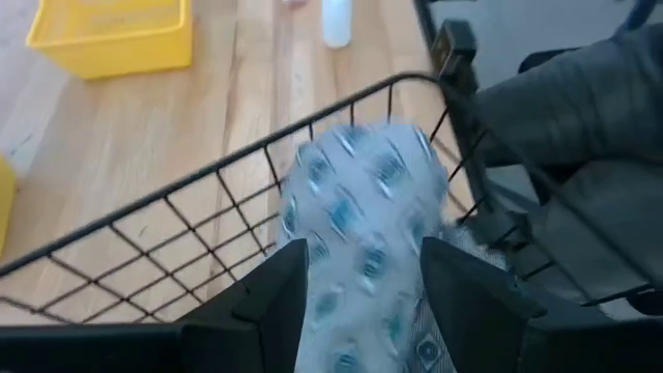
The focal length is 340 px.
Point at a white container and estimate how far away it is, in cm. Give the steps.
Pixel: (339, 19)
Edge pixels: (322, 24), (350, 24)
Size in the image = 350 - 322 = 28 px
Real size ≈ 3.2 cm
Depth = focal length × real size / size in the image = 340 × 3.2 / 28 = 38.9 cm
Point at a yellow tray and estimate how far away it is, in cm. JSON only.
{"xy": [107, 37], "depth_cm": 32.5}
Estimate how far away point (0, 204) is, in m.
0.289
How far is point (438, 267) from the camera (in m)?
0.092
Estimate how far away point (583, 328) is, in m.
0.046
